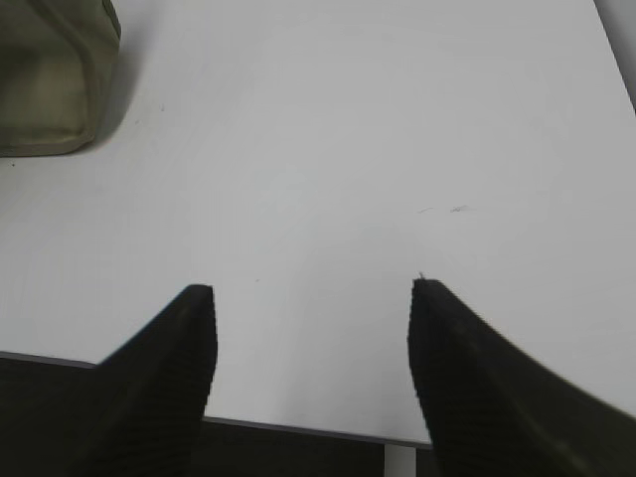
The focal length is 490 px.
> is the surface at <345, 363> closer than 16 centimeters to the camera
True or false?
False
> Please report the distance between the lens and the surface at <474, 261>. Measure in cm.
The camera is 33.7 centimeters from the surface at <474, 261>.
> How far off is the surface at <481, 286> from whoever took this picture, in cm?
Looks like 32.6 centimeters.
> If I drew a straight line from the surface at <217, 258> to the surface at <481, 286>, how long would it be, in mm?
Looks like 184 millimeters.
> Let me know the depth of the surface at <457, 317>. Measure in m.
It's 0.097 meters away.
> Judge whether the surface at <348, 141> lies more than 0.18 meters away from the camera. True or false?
True
